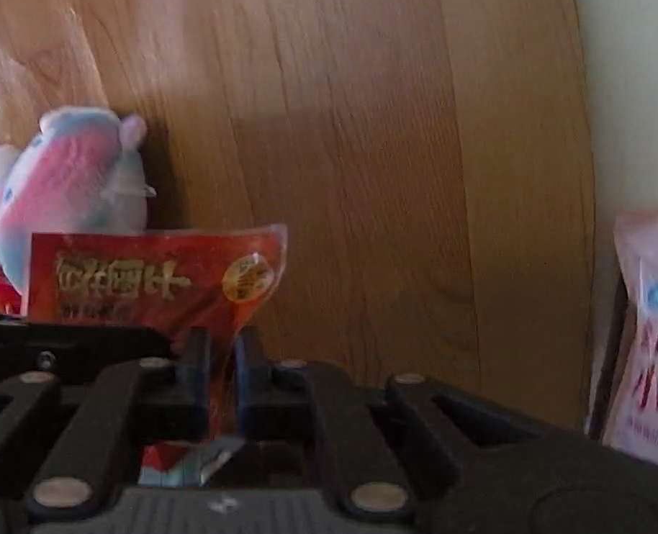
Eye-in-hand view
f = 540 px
### Locate a pink-and-blue plush toy with one point. (Use N/A if it's out of view.)
(68, 189)

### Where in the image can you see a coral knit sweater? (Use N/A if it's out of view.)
N/A

### How far do you reckon the spot at (227, 197) is from the spot at (15, 65), in mm? No need to be exact. Don't use digits.
Three hundred nine millimetres

### Quick one: depth of the spot at (417, 294), in mm? No need to be exact. Don't use digits.
Four hundred twenty-three millimetres

